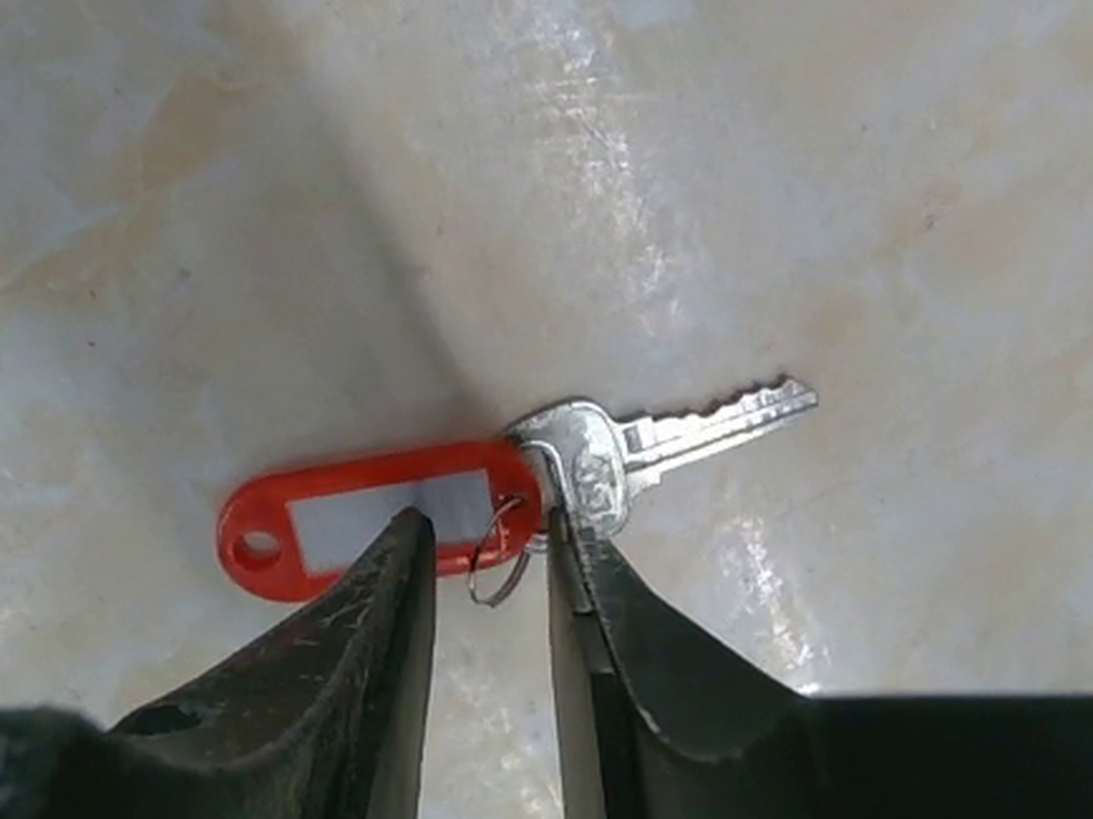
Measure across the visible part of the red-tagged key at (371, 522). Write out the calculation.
True size ≈ 4.8 cm
Edges: (220, 549), (538, 494)
Size in the image = sqrt((538 - 220)^2 + (549 - 494)^2) = 323 px
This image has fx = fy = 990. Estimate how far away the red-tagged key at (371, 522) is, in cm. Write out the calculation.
Depth = focal length * true size / size in the image = 990 * 4.8 / 323 = 14.7 cm
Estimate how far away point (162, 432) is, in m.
0.138
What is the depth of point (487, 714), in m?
0.173
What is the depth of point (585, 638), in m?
0.094
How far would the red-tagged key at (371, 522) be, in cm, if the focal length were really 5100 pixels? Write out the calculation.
Depth = focal length * true size / size in the image = 5100 * 4.8 / 323 = 75.8 cm
